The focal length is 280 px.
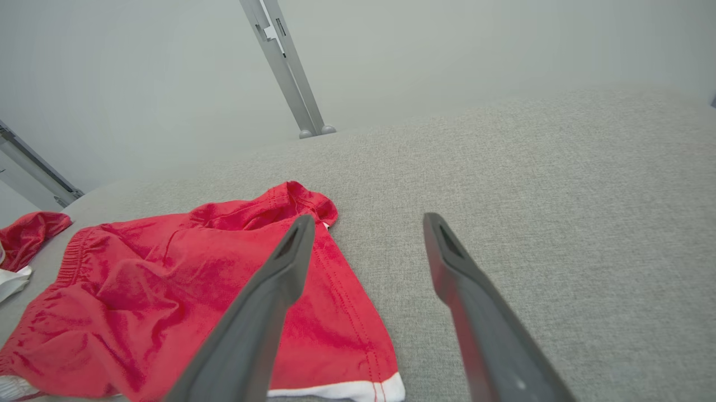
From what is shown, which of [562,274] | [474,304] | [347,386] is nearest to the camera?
[474,304]

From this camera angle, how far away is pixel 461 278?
79 mm

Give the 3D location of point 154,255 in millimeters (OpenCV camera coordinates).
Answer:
(-171, 47, 227)

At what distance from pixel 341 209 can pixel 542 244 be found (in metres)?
0.17

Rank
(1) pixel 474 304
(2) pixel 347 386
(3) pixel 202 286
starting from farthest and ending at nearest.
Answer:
(3) pixel 202 286 > (2) pixel 347 386 > (1) pixel 474 304

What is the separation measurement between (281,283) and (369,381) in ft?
0.37

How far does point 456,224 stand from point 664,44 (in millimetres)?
706

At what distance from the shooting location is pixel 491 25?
1.808 feet

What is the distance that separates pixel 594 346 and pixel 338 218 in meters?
0.20

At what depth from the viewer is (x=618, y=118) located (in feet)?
0.92

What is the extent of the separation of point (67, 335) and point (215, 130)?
2.303ft

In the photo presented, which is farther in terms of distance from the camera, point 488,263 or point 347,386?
point 488,263

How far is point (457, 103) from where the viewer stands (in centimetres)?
66.7

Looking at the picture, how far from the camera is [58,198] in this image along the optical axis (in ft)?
3.24

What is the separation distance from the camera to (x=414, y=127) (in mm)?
374

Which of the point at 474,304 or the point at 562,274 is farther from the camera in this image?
the point at 562,274

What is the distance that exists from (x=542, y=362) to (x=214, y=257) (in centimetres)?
20.3

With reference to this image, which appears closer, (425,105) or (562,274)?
(562,274)

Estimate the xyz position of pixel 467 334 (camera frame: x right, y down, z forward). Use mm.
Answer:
(28, 35, 70)

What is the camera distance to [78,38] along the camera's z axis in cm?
65.4

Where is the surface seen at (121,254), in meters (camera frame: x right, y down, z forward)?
(-0.246, 0.057, 0.278)

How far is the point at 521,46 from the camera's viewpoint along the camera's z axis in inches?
22.40

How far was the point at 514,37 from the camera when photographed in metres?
0.56
